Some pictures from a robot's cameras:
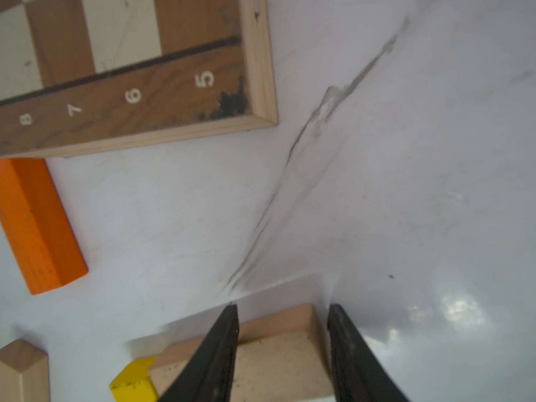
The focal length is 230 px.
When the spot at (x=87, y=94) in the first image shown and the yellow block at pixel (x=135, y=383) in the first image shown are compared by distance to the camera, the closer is the spot at (x=87, y=94) in the first image shown.
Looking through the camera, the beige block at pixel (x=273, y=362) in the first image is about 0.089 m away.
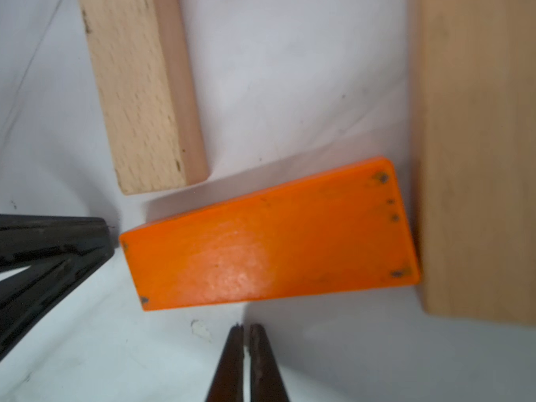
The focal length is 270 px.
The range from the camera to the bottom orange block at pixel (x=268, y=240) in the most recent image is 0.075 m.
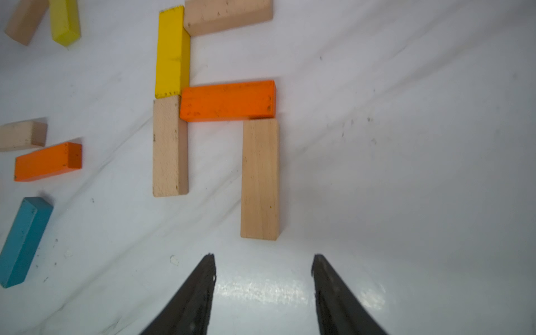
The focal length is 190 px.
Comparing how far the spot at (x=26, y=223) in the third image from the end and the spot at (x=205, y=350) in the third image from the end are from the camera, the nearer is the spot at (x=205, y=350) in the third image from the end.
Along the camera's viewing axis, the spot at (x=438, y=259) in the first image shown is 0.078 m out.
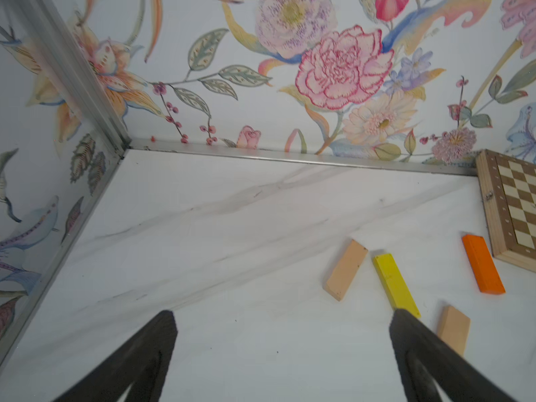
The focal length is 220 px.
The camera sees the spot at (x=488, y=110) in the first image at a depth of 0.066 m.
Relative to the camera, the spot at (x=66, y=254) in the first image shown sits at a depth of 0.127 m.
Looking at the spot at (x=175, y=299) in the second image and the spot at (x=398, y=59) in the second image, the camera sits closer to the spot at (x=398, y=59) in the second image.
